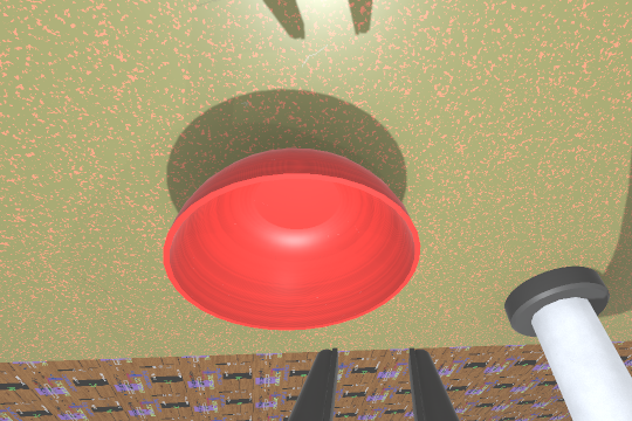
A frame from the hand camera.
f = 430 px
To reach the bowl at (292, 242), the hand has to go left.
I need to move sideways to line up with the point at (327, 255), and the move is 1.2 inches left.
Projected onto the approach axis, the distance from the fingertips to the point at (562, 2) comes to 5.1 inches.
The sideways correction needed to align the end effector with the point at (562, 2) is 3.5 inches right.
In the gripper's forward direction, the gap from the tips to the bowl at (292, 242) measures 6.5 inches.
